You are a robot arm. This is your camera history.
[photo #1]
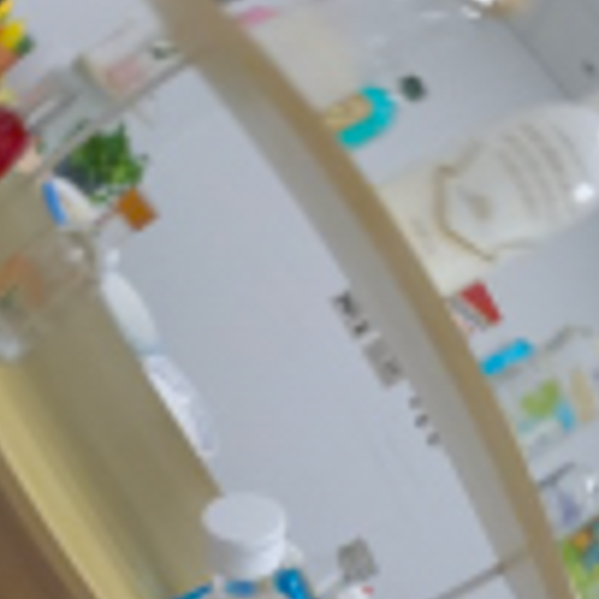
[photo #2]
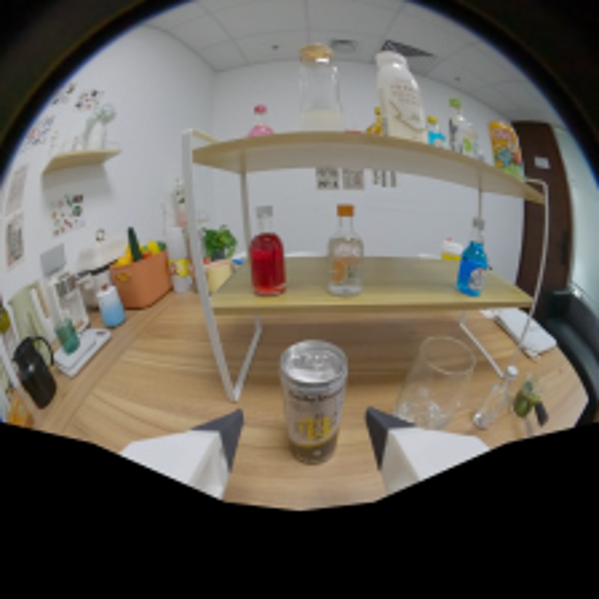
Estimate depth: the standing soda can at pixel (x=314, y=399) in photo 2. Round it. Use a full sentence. Measured from the camera, the standing soda can at pixel (x=314, y=399) in photo 2 is 6 inches away.
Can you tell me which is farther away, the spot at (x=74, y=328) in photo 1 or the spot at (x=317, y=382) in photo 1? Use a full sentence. Ranking the spot at (x=74, y=328) in photo 1 and the spot at (x=317, y=382) in photo 1 by depth, the farther comes out as the spot at (x=317, y=382) in photo 1.
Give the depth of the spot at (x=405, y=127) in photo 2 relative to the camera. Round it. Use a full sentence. The estimated depth of the spot at (x=405, y=127) in photo 2 from the camera is 7 inches.
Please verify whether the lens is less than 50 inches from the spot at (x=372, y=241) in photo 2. No
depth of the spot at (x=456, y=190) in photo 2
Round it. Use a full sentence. The distance from the camera to the spot at (x=456, y=190) in photo 2 is 67 inches.
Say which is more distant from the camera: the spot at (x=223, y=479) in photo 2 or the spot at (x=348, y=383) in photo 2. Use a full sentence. Looking at the spot at (x=223, y=479) in photo 2 and the spot at (x=348, y=383) in photo 2, the one further back is the spot at (x=348, y=383) in photo 2.
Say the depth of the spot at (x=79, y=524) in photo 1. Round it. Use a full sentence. The range from the camera to the spot at (x=79, y=524) in photo 1 is 7 inches.
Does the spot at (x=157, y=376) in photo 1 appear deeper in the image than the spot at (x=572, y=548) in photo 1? Yes
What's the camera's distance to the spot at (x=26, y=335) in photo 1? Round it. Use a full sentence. The photo places the spot at (x=26, y=335) in photo 1 at a depth of 8 inches.
